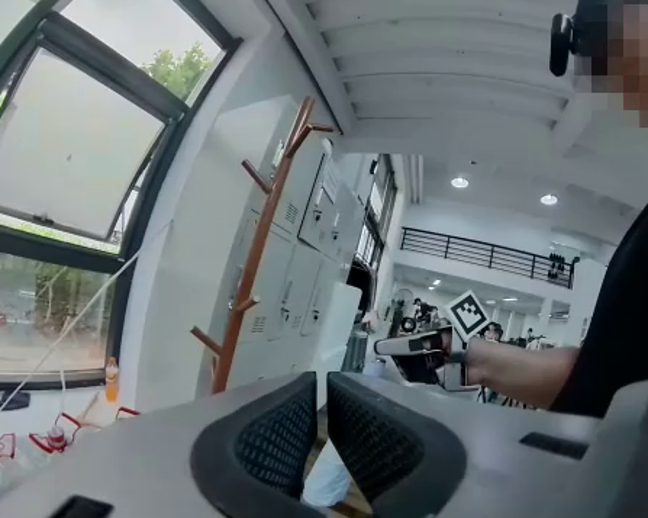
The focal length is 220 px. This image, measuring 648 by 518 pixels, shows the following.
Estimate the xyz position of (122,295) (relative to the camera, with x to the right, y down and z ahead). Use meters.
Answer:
(-1.023, 0.176, 0.867)

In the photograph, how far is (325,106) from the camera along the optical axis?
174.9cm

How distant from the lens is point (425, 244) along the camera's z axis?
563.5 cm

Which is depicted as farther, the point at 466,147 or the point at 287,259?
the point at 466,147

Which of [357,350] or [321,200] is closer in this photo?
[321,200]

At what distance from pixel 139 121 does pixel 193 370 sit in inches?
49.85

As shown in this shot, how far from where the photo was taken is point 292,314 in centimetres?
103.2

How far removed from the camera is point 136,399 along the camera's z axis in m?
0.730

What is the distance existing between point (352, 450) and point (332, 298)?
4.606 ft

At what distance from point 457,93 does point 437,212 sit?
4.732 metres

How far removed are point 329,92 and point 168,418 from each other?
2128 mm

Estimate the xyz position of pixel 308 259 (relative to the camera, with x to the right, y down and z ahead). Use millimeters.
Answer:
(-78, 0, 1064)

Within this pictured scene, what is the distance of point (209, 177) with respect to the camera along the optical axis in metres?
0.774

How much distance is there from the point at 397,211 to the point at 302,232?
4.970 meters

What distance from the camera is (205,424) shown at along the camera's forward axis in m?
0.054

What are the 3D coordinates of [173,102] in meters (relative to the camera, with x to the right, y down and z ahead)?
(-0.794, -0.844, 0.889)

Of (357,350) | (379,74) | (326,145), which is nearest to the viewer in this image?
(326,145)

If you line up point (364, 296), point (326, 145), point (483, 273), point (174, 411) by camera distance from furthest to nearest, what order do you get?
1. point (483, 273)
2. point (364, 296)
3. point (326, 145)
4. point (174, 411)

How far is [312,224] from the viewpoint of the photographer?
1022 millimetres

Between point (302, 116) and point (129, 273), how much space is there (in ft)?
3.571

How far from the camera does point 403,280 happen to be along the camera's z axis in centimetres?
572.8

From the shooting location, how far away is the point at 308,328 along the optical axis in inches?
48.09

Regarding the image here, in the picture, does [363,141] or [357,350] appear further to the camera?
[357,350]
